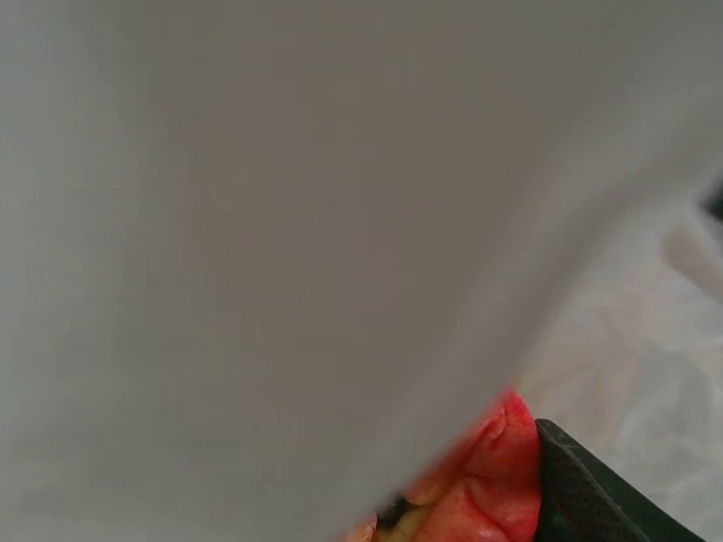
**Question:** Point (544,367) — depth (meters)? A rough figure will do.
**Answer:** About 0.28 m.

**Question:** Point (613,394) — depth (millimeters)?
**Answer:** About 259 mm.

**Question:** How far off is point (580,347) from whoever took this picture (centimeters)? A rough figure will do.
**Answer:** About 27 cm.

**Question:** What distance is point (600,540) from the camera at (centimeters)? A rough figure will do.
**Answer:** About 6 cm.

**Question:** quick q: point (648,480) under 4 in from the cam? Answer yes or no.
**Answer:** No.

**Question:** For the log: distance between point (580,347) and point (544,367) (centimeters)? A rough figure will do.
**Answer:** About 2 cm.

